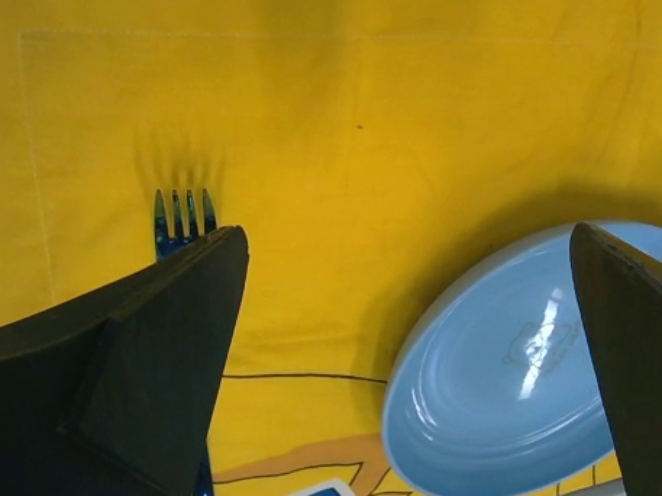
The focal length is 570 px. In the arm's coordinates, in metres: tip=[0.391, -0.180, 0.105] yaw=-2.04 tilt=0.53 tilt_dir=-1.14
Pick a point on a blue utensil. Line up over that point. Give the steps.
Blue utensil: at (207, 485)
Spot straight below the gripper: (335, 126)
Offset right in the image ≈ -0.079 m
Offset up in the image ≈ -0.195 m
Image right, in the arm's axes = (cos(yaw), sin(yaw)) = (cos(-2.04), sin(-2.04)) = (-0.452, -0.892)
Image up, in the arm's axes = (-sin(yaw), cos(yaw)) = (0.892, -0.452)
Move = offset right × image right + offset up × image up = -0.079 × (-0.452, -0.892) + (-0.195) × (0.892, -0.452) = (-0.138, 0.159) m
New position = tip + move = (0.391, -0.180) + (-0.138, 0.159) = (0.253, -0.021) m
Distance to move = √((-0.138)² + 0.159²) = 0.211 m
Lined up already (within 0.02 m)? 0.211 ≥ 0.02, so no
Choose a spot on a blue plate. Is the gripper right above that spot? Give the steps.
Blue plate: at (493, 414)
Spot straight below the gripper: (335, 126)
Offset right in the image ≈ 0.084 m
Offset up in the image ≈ -0.201 m
Image right, in the arm's axes = (cos(yaw), sin(yaw)) = (cos(-2.04), sin(-2.04)) = (-0.452, -0.892)
Image up, in the arm's axes = (-sin(yaw), cos(yaw)) = (0.892, -0.452)
Move = offset right × image right + offset up × image up = 0.084 × (-0.452, -0.892) + (-0.201) × (0.892, -0.452) = (-0.217, 0.016) m
New position = tip + move = (0.391, -0.180) + (-0.217, 0.016) = (0.174, -0.164) m
Distance to move = √((-0.217)² + 0.016²) = 0.218 m
Lined up (within 0.02 m)? 0.218 ≥ 0.02, so no
